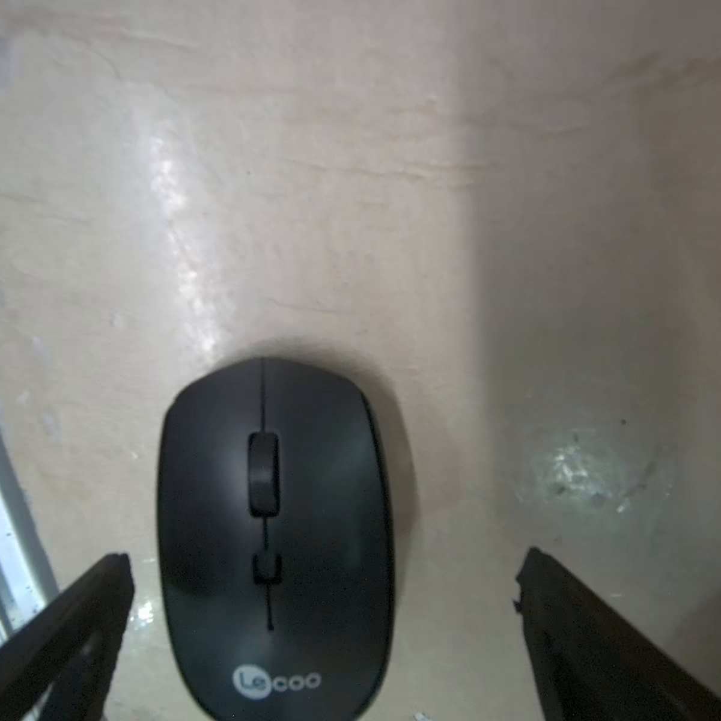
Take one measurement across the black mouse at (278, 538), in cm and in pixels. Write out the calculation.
Actual size ~ 5.8 cm
Edges: (157, 538), (393, 538)
Size in the image = 393 - 157 = 236 px
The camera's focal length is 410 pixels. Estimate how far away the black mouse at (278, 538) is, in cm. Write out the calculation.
Distance from the camera = focal length * actual size / size in the image = 410 * 5.8 / 236 = 10.1 cm
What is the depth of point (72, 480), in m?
0.12
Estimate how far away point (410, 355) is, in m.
0.11
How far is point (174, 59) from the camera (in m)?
0.10
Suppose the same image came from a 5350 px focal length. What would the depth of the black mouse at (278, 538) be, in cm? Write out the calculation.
Distance from the camera = focal length * actual size / size in the image = 5350 * 5.8 / 236 = 131.5 cm
